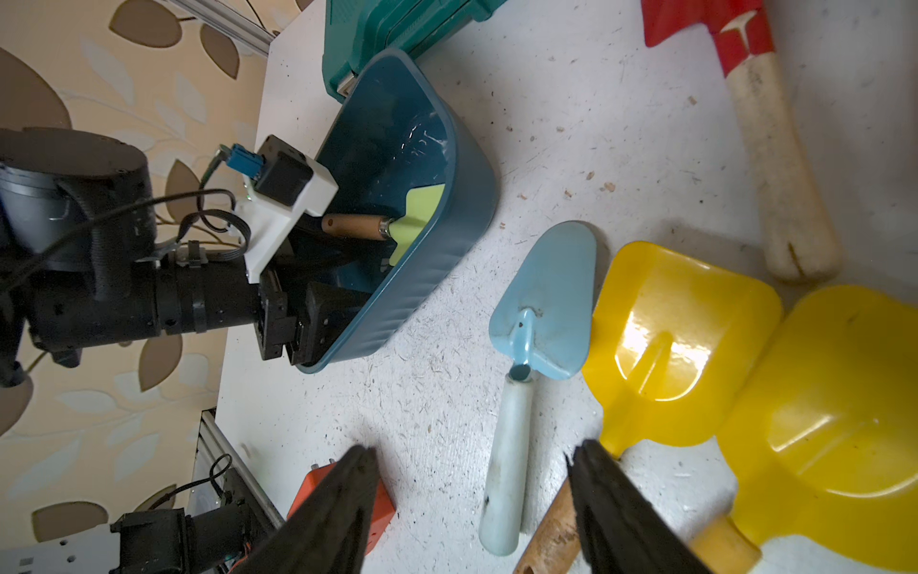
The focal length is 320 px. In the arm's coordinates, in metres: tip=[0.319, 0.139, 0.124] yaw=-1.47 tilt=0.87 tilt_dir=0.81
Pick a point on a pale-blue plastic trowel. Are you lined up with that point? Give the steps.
Pale-blue plastic trowel: pixel (543, 312)
Going straight down, the gripper lands at: (592, 401)
Error right in the image ≈ -0.017 m
Error up in the image ≈ 0.048 m
Image right, in the arm's axes = (cos(yaw), sin(yaw)) = (cos(-1.47), sin(-1.47)) = (0.101, -0.995)
Image up, in the arm's axes = (-sin(yaw), cos(yaw)) = (0.995, 0.101)
Move = error right × image right + error up × image up = -0.017 × (0.101, -0.995) + 0.048 × (0.995, 0.101) = (0.046, 0.022) m
Goal = tip + move = (0.319, 0.139) + (0.046, 0.022) = (0.365, 0.161) m
Length of the move = √(0.046² + 0.022²) = 0.051 m
Lined up (within 0.02 m)? 0.051 ≥ 0.02, so no
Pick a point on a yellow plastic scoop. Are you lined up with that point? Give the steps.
Yellow plastic scoop: pixel (817, 437)
Going straight down, the gripper lands at: (592, 401)
Error right in the image ≈ 0.088 m
Error up in the image ≈ -0.001 m
Image right, in the arm's axes = (cos(yaw), sin(yaw)) = (cos(-1.47), sin(-1.47)) = (0.101, -0.995)
Image up, in the arm's axes = (-sin(yaw), cos(yaw)) = (0.995, 0.101)
Move = error right × image right + error up × image up = 0.088 × (0.101, -0.995) + (-0.001) × (0.995, 0.101) = (0.008, -0.088) m
Goal = tip + move = (0.319, 0.139) + (0.008, -0.088) = (0.327, 0.051) m
Length of the move = √(0.008² + (-0.088)²) = 0.088 m
Lined up (within 0.02 m)? 0.088 ≥ 0.02, so no
